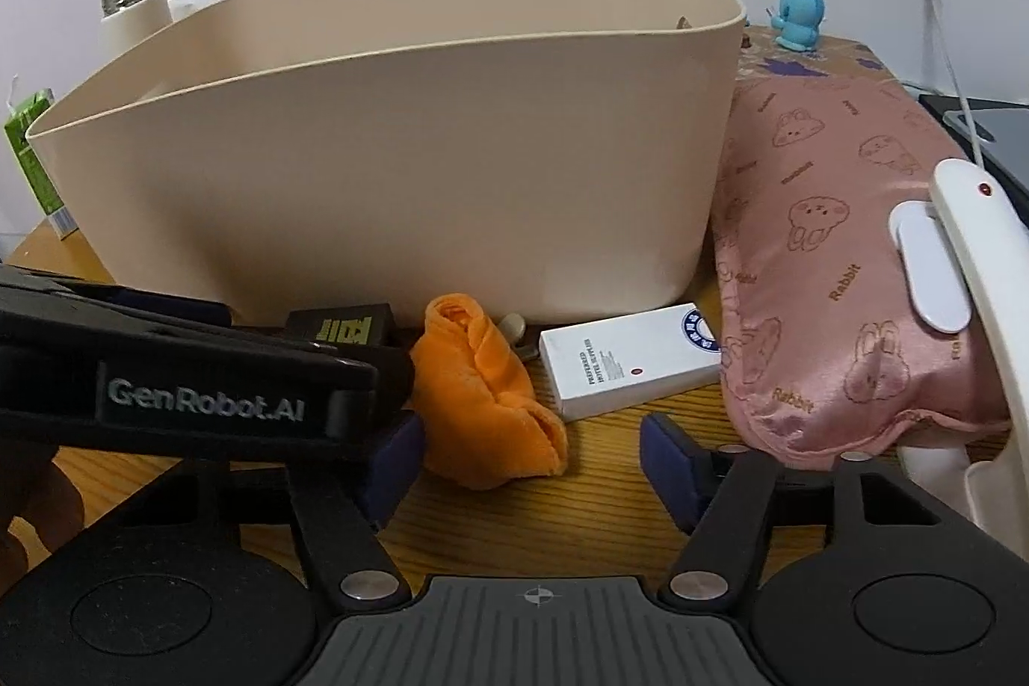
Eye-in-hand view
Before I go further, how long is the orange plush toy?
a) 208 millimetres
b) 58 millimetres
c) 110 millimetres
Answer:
b
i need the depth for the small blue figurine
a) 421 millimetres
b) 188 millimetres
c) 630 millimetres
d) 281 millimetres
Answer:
a
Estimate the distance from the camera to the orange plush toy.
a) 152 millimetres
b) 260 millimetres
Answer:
a
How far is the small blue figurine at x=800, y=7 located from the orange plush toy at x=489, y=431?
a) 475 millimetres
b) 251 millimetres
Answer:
a
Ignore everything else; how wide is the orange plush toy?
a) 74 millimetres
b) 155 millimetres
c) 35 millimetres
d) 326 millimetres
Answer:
c
